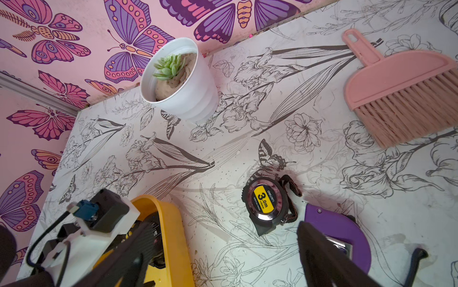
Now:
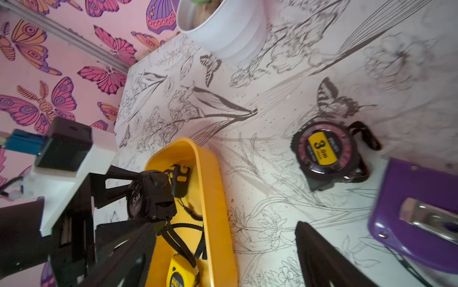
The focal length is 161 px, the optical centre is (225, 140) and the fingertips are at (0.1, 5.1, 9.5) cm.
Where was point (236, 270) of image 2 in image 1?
out of view
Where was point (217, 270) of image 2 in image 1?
out of view
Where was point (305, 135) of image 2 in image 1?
[251, 188]
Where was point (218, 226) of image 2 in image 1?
[182, 283]
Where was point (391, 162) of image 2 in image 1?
[306, 206]
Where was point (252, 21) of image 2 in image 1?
[207, 92]
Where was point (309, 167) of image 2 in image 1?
[256, 215]
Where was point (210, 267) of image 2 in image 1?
out of view
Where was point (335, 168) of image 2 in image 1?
[274, 214]
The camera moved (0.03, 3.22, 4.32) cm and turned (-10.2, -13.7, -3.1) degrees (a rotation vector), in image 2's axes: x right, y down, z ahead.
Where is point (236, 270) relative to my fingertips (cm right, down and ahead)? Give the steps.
Match in image 1: out of view, so can't triangulate
Depth by eye ≈ 22.5 cm
Right of the camera ≈ 1.6 cm
Down from the camera ≈ 16.9 cm
Offset = (right, down, depth) - fingertips = (1.6, 16.9, 22.5) - (0.1, 5.1, 9.5) = (1.5, 11.8, 13.0) cm
Would closing now pinch that exact spot? no
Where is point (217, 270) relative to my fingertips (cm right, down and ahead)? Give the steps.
Match in image 1: out of view, so can't triangulate
Depth by eye ≈ 18.5 cm
Right of the camera ≈ -0.8 cm
Down from the camera ≈ 13.9 cm
Offset = (right, down, depth) - fingertips = (-0.8, 13.9, 18.5) - (0.1, 5.1, 9.5) = (-0.9, 8.8, 9.0) cm
Would closing now pinch that exact spot? no
